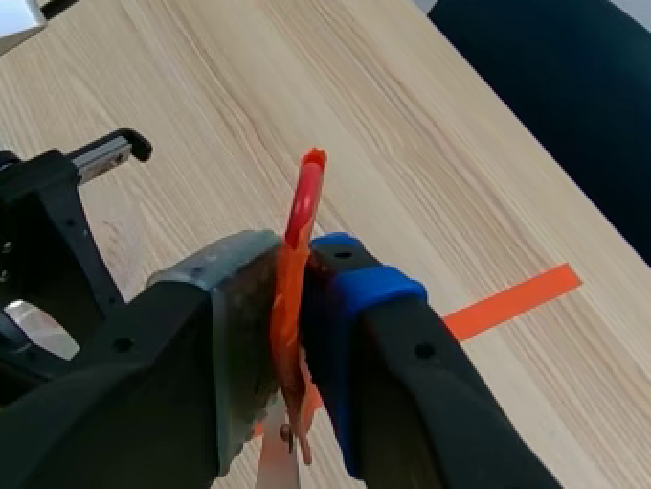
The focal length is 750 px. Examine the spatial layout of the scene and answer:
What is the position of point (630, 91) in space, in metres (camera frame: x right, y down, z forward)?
(0.248, -0.125, 0.595)

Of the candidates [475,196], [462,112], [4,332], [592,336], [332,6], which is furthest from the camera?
[332,6]

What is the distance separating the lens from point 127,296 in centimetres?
45.5

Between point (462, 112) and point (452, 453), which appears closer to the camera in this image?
point (452, 453)

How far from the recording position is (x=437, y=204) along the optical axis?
54.8 cm

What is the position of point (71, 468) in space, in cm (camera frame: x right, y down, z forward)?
(-2.4, 2.1, 7.1)

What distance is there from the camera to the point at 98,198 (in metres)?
0.492

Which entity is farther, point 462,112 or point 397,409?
point 462,112

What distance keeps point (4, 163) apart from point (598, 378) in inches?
15.10

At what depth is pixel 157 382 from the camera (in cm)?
8.7

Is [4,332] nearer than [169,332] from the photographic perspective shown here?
No

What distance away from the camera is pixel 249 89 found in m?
0.579

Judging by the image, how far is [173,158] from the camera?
52.3 cm

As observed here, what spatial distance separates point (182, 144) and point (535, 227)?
0.263m

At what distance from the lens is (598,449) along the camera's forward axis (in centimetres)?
45.5

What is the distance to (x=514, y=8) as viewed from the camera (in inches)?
25.23

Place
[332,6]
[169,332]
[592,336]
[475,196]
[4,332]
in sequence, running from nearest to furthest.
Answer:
1. [169,332]
2. [4,332]
3. [592,336]
4. [475,196]
5. [332,6]

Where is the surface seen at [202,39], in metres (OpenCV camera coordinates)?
(-0.098, -0.163, 0.601)

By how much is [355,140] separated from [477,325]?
172mm

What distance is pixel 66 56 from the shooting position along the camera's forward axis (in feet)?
1.836

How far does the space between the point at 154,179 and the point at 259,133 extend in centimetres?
8.8

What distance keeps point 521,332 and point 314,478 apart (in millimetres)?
175

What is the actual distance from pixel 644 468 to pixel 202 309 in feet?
1.423
